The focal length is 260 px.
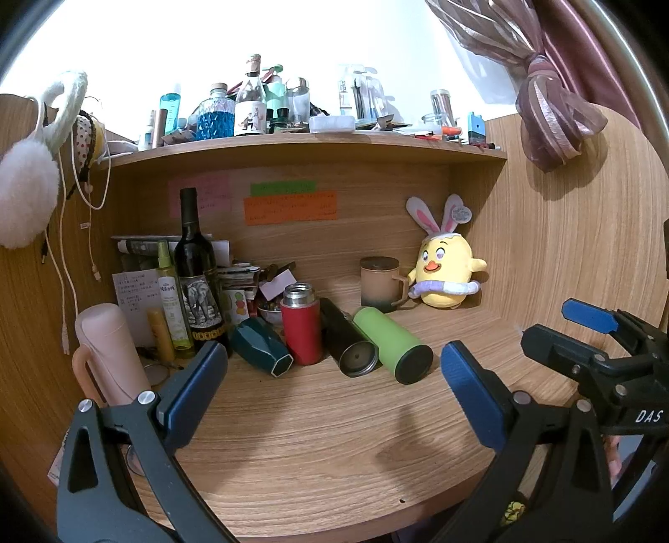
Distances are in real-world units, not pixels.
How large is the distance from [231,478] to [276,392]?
0.516 feet

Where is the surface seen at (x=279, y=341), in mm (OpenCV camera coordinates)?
(-85, 110, 384)

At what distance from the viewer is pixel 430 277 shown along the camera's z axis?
0.558m

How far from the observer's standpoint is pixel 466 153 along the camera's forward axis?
0.400 meters

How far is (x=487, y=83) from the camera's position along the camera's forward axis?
43.5 cm

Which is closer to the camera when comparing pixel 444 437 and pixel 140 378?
pixel 444 437

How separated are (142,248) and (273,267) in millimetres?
272

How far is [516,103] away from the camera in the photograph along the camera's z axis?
0.281 m

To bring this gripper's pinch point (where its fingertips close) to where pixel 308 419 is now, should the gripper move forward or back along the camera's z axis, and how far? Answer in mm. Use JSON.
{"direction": "forward", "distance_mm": 154}

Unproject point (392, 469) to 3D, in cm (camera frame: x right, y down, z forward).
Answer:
(6.1, 20.6, 20.2)

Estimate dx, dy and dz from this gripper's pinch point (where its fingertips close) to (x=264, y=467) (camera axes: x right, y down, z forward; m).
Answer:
(-0.074, 0.176, 0.078)

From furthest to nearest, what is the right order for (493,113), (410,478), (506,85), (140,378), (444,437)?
(493,113) > (506,85) > (140,378) > (444,437) > (410,478)

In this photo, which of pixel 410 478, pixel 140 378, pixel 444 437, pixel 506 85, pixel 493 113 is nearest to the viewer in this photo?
pixel 410 478

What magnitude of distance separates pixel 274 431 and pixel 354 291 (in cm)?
43.3

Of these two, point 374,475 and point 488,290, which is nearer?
point 374,475

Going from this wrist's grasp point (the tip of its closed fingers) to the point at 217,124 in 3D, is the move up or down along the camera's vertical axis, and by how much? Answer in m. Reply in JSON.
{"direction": "up", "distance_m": 0.258}

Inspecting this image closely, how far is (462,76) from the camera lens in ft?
1.652

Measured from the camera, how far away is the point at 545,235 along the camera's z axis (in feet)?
1.186

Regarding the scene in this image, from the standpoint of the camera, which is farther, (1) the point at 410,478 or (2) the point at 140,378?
(2) the point at 140,378

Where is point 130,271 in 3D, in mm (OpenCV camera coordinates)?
(-394, 0, 380)

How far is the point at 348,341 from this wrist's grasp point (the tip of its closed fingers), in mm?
245

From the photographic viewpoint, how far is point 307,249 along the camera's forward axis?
0.596m

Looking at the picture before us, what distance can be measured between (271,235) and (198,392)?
1.690 feet

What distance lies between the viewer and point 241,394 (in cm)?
32.8

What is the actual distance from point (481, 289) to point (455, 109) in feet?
1.670

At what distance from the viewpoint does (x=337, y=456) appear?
0.227 m

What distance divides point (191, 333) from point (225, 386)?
112mm
